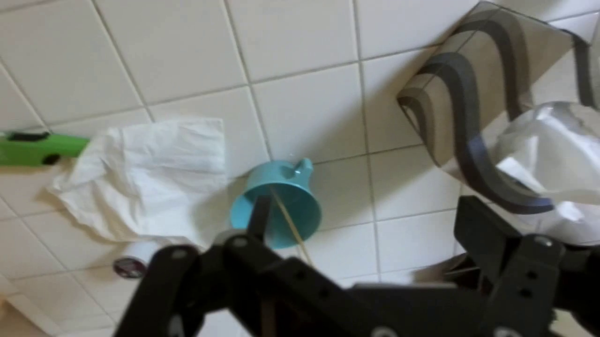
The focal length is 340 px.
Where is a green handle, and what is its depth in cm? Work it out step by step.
Pixel: (28, 150)
Edges: (44, 131), (44, 165)
Apparent size = 165 - 131 = 34 px
Real size ≈ 3.7 cm
Distance = focal length · real size / apparent size = 340 · 3.7 / 34 = 37.0 cm
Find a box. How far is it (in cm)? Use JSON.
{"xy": [492, 89], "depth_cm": 24.6}
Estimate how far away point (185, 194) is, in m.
0.41
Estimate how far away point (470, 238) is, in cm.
14.8
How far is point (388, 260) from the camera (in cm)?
50.9
